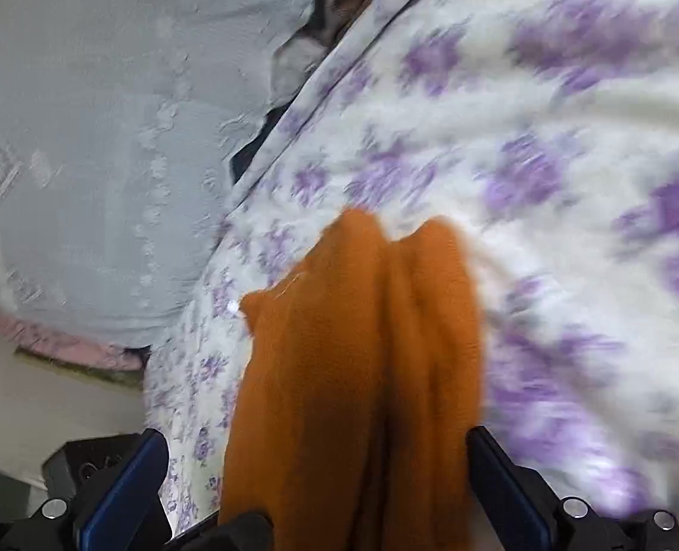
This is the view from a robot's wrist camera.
For this image, determine the depth of the surface at (209, 165). Say it as you would aloud. fifty-nine centimetres
i need the depth for the surface at (295, 202)
Say it as you would aloud. thirty-two centimetres
Give the depth of the surface at (5, 355) relative to the camera. Say it as you would aloud. one hundred twenty-seven centimetres
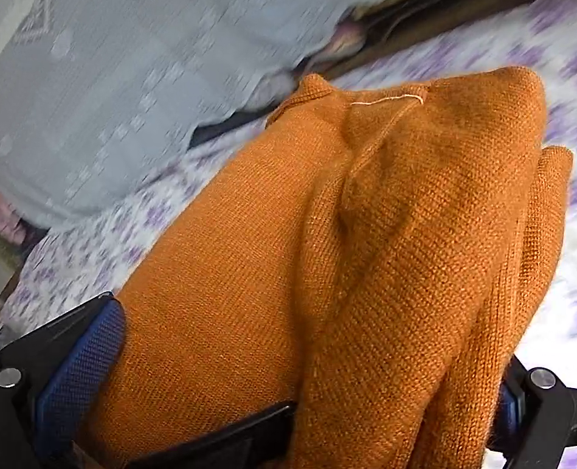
For this image, determine the depth of the surface at (47, 338). Say it as you would aloud. eight centimetres
i need the depth for the surface at (395, 76)
Say it as you would aloud. forty centimetres
Give the depth of the surface at (283, 301) relative to the camera. Say it as you would aloud. twelve centimetres
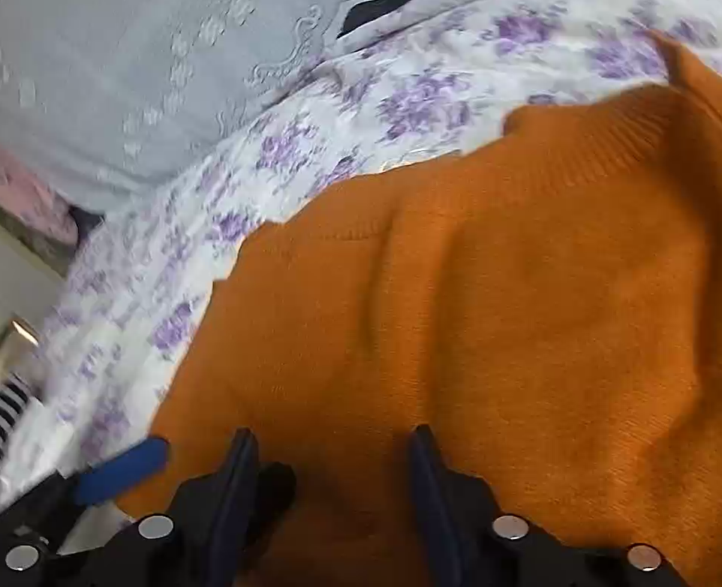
For this image, determine the depth of the surface at (168, 4). Say it as you would aloud. fifty-three centimetres
i need the depth for the surface at (480, 356)
Say it as you would aloud. thirteen centimetres
Give the depth of the surface at (170, 466) relative to the camera. Say it as you would aloud. twenty centimetres
